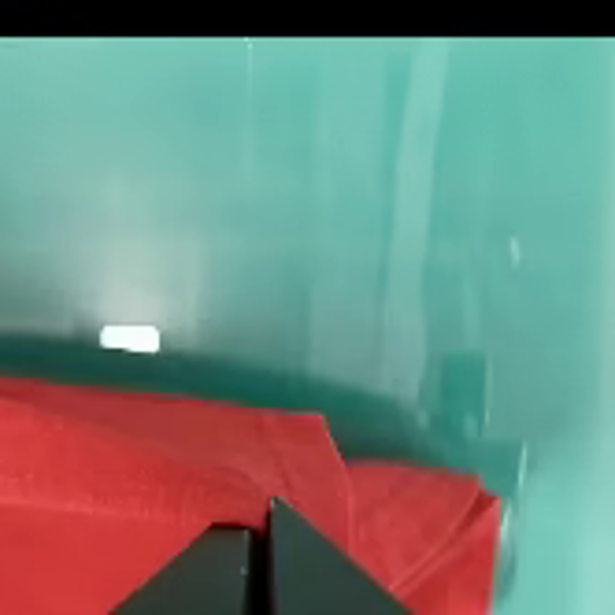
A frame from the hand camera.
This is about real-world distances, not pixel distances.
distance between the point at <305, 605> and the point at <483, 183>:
23 cm.
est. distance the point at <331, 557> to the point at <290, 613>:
2 cm.
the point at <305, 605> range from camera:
12 cm.
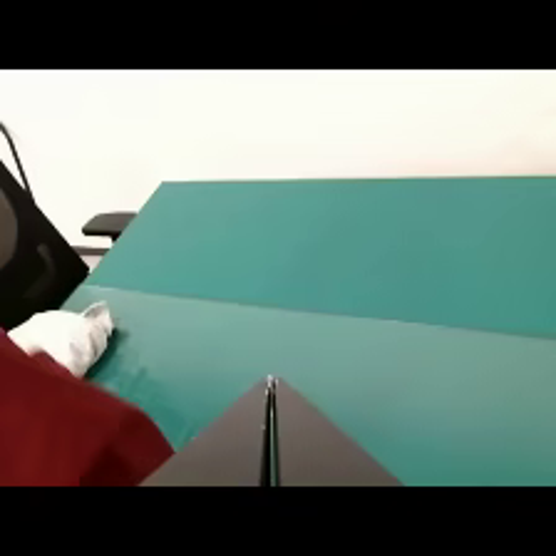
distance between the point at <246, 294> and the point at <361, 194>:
29 cm.
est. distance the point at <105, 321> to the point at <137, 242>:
24 cm.
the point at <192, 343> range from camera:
92 cm.
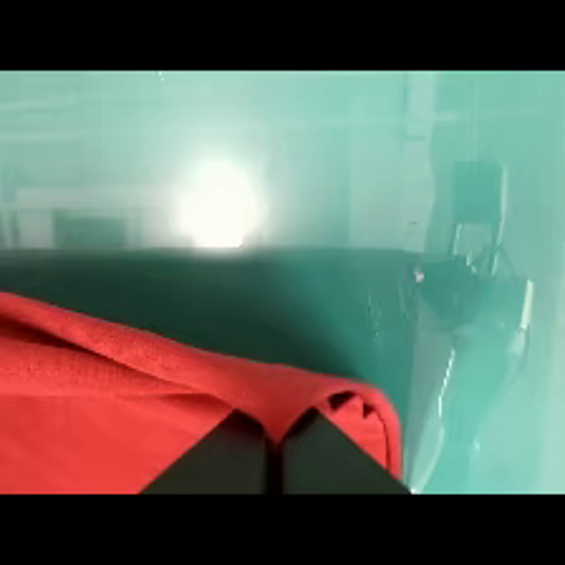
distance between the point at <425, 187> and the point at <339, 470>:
11 cm.
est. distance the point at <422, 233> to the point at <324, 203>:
3 cm.
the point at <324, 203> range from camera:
20 cm.
